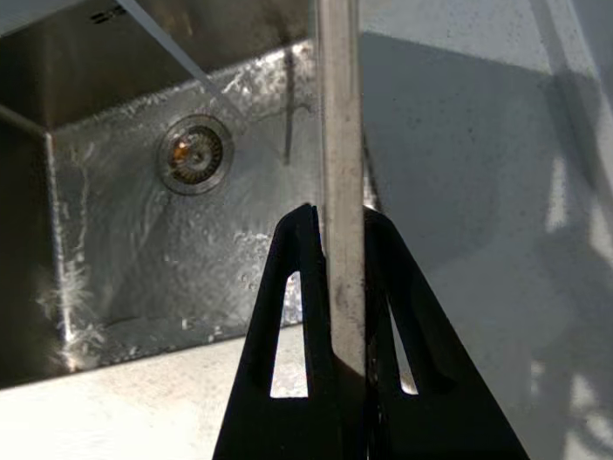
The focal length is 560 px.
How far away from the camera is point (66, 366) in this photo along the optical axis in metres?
0.753

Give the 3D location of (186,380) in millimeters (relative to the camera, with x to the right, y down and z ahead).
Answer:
(-106, 132, 482)

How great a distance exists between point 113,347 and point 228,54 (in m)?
0.425

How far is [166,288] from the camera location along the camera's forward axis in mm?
762

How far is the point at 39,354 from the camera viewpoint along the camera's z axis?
2.357 ft

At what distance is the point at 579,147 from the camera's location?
43.3cm

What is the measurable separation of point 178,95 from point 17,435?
1.593ft

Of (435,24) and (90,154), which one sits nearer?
(435,24)

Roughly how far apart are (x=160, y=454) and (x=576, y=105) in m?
0.434

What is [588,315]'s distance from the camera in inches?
16.09

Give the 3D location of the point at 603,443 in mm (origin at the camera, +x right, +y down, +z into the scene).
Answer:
(205, 148, 389)

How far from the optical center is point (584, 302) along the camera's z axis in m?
0.411

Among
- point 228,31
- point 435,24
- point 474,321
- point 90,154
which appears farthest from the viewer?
point 90,154

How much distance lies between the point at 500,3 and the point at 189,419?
0.439m

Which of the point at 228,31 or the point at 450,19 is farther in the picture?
the point at 228,31

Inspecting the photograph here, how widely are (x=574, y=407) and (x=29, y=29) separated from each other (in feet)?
2.226

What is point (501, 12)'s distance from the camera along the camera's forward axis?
0.474 metres

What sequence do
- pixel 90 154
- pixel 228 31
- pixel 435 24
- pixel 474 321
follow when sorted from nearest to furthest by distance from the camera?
1. pixel 474 321
2. pixel 435 24
3. pixel 228 31
4. pixel 90 154

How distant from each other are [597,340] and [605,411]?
0.159 ft

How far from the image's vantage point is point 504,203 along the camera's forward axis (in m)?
0.442

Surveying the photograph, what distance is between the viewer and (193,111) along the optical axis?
81.2cm

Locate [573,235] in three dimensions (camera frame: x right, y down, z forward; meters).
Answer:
(0.197, 0.004, 0.422)

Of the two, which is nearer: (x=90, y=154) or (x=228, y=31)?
(x=228, y=31)
